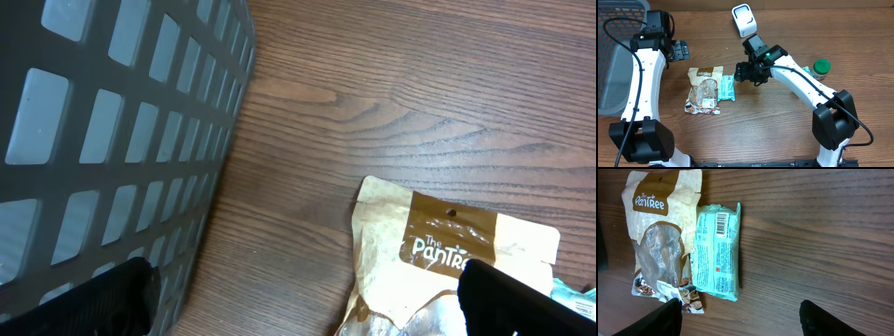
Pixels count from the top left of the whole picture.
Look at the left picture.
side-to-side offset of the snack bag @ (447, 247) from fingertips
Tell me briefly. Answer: From here, 117 millimeters right.
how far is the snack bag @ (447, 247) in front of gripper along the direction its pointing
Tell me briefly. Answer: About 114 millimeters along the axis.
